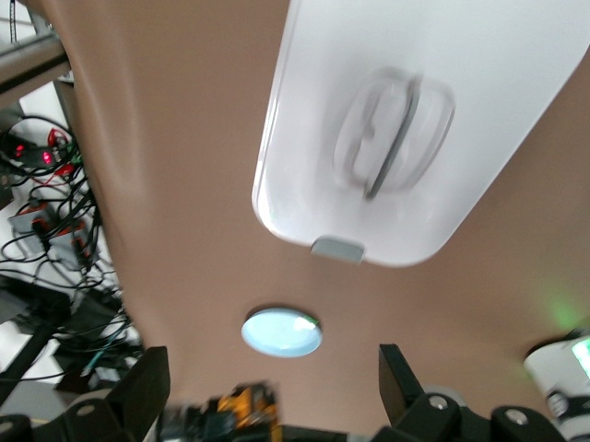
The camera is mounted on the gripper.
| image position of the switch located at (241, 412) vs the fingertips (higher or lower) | lower |
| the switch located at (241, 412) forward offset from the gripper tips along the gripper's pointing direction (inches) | 3.3 |
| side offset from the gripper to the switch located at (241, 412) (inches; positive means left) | +1.1 |
